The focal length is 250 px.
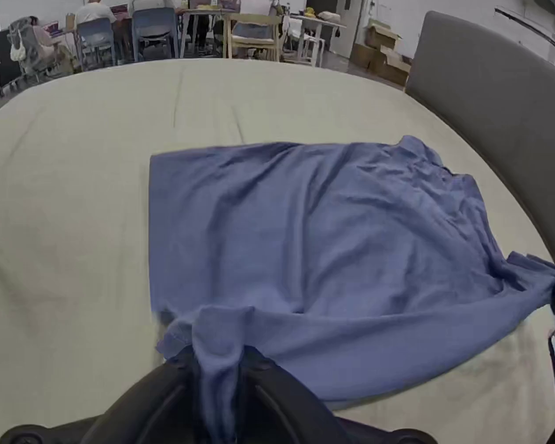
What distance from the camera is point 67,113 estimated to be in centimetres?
47.3

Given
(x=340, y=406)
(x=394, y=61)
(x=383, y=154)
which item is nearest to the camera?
(x=340, y=406)

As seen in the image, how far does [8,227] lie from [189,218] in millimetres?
294

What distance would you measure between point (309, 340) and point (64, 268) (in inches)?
10.70

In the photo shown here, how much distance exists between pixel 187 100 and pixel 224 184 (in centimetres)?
36.4

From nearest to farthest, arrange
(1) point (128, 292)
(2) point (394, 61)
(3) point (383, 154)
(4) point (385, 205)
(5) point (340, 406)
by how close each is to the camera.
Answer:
(5) point (340, 406), (1) point (128, 292), (4) point (385, 205), (3) point (383, 154), (2) point (394, 61)

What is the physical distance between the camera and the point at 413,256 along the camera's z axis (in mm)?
326

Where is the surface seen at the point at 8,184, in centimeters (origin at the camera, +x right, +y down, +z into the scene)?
(-49.0, -8.8, 27.2)

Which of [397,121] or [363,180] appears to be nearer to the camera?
[363,180]

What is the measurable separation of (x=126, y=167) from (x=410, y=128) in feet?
2.607

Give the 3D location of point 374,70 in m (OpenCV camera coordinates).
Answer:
(2.233, -3.223, 4.645)

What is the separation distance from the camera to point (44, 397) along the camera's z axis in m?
0.117

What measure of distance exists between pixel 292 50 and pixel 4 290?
5153 millimetres

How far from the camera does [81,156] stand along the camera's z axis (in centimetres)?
34.8

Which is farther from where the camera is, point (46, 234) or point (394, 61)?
point (394, 61)

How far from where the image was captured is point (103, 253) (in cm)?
23.6

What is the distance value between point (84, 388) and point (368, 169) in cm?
51.4

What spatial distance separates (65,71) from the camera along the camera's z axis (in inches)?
91.27

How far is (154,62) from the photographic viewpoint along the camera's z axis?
2.826 feet

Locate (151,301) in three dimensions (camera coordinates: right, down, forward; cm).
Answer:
(-12.1, 7.8, 21.4)

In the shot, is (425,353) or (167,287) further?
(167,287)

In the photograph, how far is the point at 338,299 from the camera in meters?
0.258

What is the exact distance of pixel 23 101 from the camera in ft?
1.875
